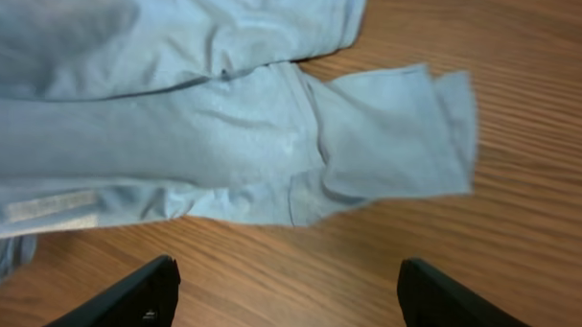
Query: The surface at (544,291) and the surface at (445,174): distance? Roughly is fine. Answer in a sentence.
Result: Measured in 3D, the distance from the surface at (544,291) to the surface at (445,174) is 10 centimetres.
Query: Tell me the distance from the viewpoint to the surface at (445,174). Roughly is fine. Answer in a sentence.
Result: The distance between the lens and the surface at (445,174) is 23 centimetres.
Query: Pick the nearer of the surface at (580,290) and the surface at (430,284). Answer in a sentence.
Result: From the camera's viewpoint, the closer of the surface at (580,290) and the surface at (430,284) is the surface at (430,284).
Query: Tell me the distance from the camera to the surface at (544,291). Roughly is fine. Tell me briefly.
Result: The surface at (544,291) is at a depth of 22 centimetres.
Query: i need the depth for the surface at (396,265)
Roughly is fine. Answer in a sentence.
Result: The camera sees the surface at (396,265) at a depth of 24 centimetres.
Query: How far is the surface at (396,265) away from the surface at (430,284)? Roughly is fine. Answer in a sentence.
Result: The estimated distance from the surface at (430,284) to the surface at (396,265) is 18 centimetres.
Query: Estimate the real-world distance between the surface at (580,290) and the surface at (174,110). Roughly is fine. Answer in a sentence.
Result: The estimated distance from the surface at (174,110) to the surface at (580,290) is 34 centimetres.
Query: For my depth test, please say which of the surface at (174,110) and the surface at (380,53) is the farther object. Answer in a sentence.
Result: Of the two, the surface at (174,110) and the surface at (380,53), the farther is the surface at (174,110).
